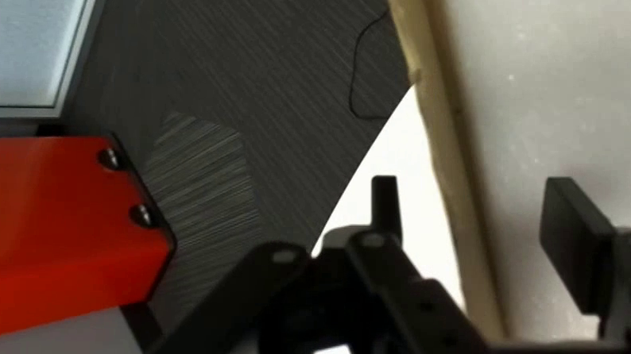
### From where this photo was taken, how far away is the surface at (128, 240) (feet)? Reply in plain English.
Seen from the camera, the surface at (128, 240) lies at a depth of 6.5 feet.

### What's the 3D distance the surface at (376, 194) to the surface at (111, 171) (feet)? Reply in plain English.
A straight line from the surface at (376, 194) to the surface at (111, 171) would be 7.2 feet long.

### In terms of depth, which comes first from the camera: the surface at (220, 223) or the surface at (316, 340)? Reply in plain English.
Between the surface at (220, 223) and the surface at (316, 340), the one closer to the camera is the surface at (316, 340).

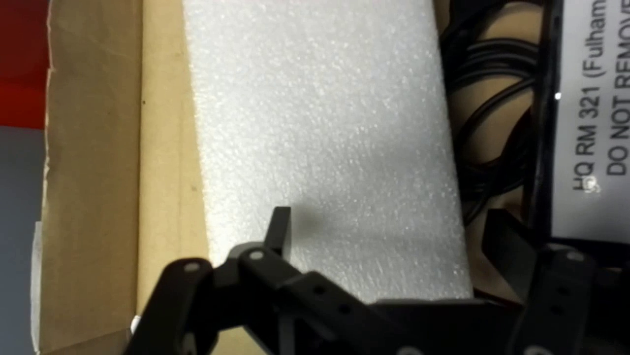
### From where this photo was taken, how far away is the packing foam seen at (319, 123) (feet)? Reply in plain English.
Seen from the camera, the packing foam seen at (319, 123) lies at a depth of 0.5 feet.

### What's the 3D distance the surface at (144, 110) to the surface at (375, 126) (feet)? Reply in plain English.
A straight line from the surface at (144, 110) to the surface at (375, 126) would be 0.4 feet long.

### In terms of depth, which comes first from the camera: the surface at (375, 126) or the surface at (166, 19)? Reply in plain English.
Between the surface at (375, 126) and the surface at (166, 19), the one closer to the camera is the surface at (375, 126).

